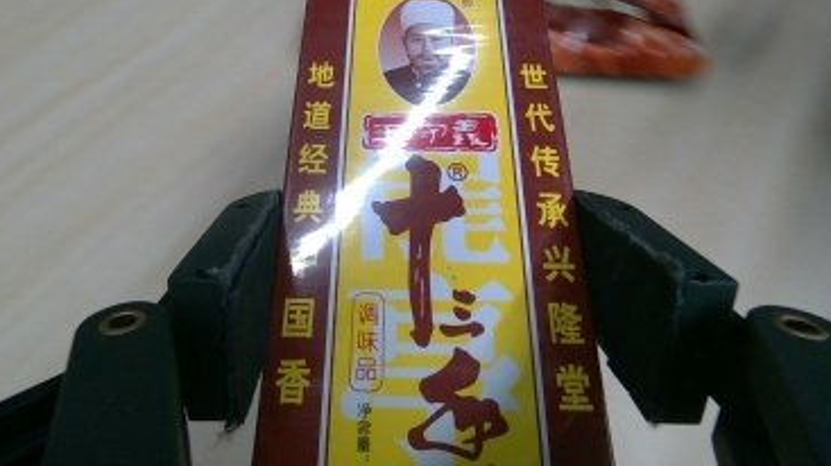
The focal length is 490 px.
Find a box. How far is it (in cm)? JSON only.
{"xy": [433, 363], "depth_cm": 8.1}
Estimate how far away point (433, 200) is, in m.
0.09
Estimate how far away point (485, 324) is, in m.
0.08
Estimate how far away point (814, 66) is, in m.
0.21
